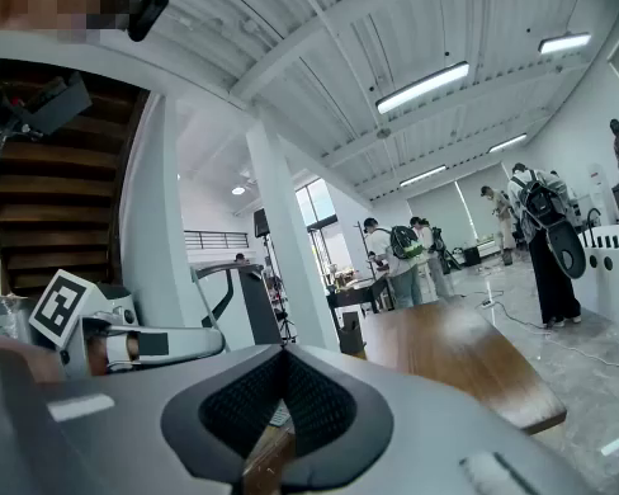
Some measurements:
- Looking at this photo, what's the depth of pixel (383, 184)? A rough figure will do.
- 174 in
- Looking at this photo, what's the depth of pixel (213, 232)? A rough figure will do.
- 264 in
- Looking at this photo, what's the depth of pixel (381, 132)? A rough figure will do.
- 86 in
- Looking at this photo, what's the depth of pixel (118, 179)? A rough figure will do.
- 44 in
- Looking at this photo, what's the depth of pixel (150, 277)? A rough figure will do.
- 39 in
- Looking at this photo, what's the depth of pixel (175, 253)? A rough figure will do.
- 32 in
